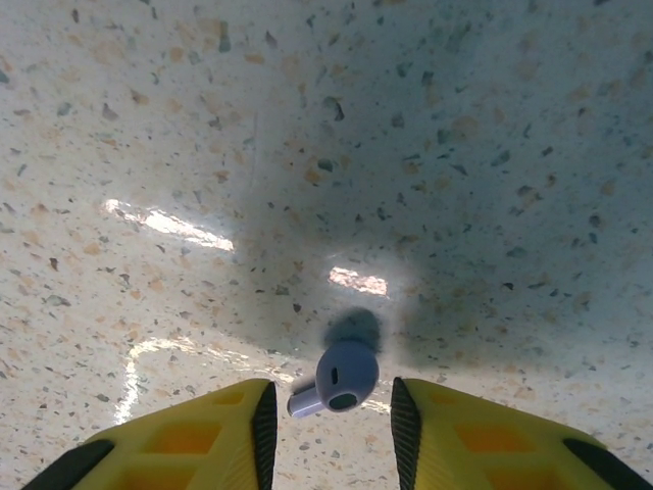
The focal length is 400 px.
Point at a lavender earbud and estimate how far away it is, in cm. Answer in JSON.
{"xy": [345, 375], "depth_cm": 8.8}
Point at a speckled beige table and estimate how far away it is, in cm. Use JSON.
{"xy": [306, 123], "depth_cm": 7.3}
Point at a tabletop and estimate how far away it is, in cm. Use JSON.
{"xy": [510, 153], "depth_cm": 7.1}
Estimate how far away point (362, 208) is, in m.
0.080
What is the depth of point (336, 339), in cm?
9.8
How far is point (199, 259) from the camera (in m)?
0.090
